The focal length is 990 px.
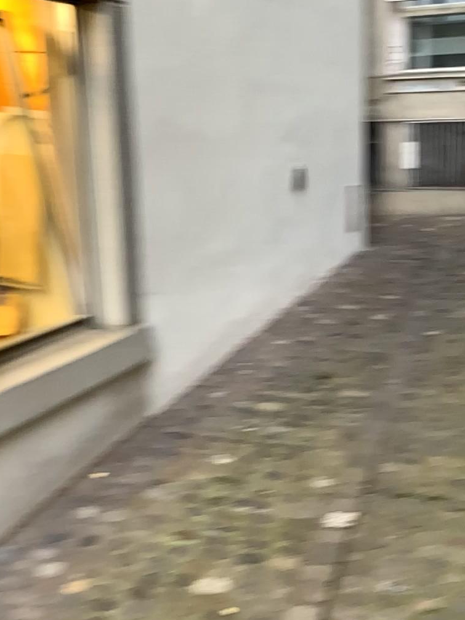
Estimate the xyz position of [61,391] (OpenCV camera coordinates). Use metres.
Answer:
(-0.57, 0.28, 3.34)

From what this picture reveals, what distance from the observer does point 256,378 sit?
13.9 ft

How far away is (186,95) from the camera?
169 inches

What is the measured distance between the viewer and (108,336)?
368 cm

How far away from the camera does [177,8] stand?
13.6 ft

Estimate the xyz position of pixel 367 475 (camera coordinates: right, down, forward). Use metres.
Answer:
(0.45, 0.55, 3.30)

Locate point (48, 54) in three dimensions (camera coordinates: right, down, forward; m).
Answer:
(-0.64, -0.89, 3.48)

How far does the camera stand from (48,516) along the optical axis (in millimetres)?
3064

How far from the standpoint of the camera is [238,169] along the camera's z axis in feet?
15.9

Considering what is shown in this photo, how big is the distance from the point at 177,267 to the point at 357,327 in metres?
1.11

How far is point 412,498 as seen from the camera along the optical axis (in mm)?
3114

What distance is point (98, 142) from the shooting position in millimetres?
3645

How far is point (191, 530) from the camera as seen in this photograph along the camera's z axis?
2.96 meters
